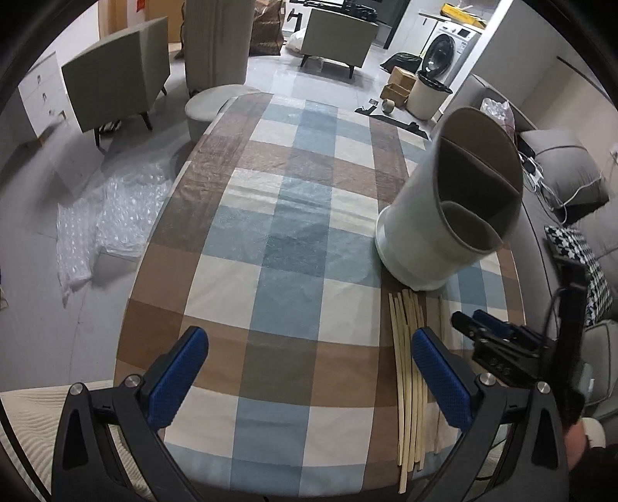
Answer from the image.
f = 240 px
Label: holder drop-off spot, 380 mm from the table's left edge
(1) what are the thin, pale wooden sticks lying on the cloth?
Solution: Chopsticks
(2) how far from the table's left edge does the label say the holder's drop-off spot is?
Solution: The label puts it 380 mm from the table's left edge.
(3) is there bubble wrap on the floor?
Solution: Yes, on the left
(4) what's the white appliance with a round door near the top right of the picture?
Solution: A front-loading washing machine
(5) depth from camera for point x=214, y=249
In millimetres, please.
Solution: 227 mm
